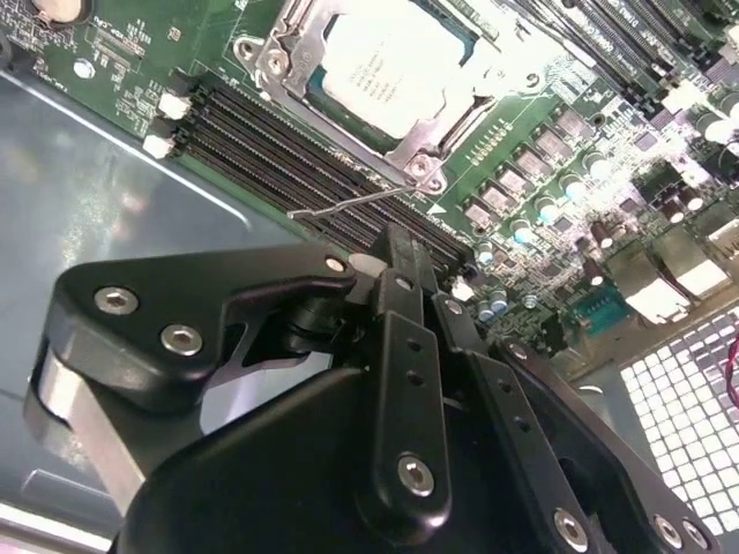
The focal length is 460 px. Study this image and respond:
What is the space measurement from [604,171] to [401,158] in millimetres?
84

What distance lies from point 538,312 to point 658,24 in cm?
14.1

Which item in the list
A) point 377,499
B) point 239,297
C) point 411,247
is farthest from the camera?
point 411,247

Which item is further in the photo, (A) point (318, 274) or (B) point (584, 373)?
(B) point (584, 373)

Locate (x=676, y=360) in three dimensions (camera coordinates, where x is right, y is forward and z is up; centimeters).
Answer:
(13.3, 19.5, -3.8)

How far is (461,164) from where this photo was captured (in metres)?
0.199

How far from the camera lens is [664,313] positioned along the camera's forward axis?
20.1cm

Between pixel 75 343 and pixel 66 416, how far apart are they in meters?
0.017

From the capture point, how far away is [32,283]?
26.0cm

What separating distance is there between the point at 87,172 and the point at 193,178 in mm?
47

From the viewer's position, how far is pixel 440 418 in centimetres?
7.8

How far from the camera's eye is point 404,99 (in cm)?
17.6

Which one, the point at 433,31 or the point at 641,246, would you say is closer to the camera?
the point at 433,31

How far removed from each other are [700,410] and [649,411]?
20 millimetres

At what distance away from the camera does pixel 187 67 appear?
0.605 ft

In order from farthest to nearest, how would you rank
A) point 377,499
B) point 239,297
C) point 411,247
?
point 411,247 → point 239,297 → point 377,499

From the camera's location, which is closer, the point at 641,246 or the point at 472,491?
the point at 472,491

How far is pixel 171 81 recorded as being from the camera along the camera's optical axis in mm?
171

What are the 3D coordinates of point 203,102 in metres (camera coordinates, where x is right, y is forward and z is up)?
(-0.066, 0.183, 0.069)

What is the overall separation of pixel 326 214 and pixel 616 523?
0.168 m

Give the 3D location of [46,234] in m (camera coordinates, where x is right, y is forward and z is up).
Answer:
(-0.164, 0.231, 0.020)

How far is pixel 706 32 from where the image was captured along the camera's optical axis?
15.5 cm

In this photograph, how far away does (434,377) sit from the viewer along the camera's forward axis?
3.47 inches
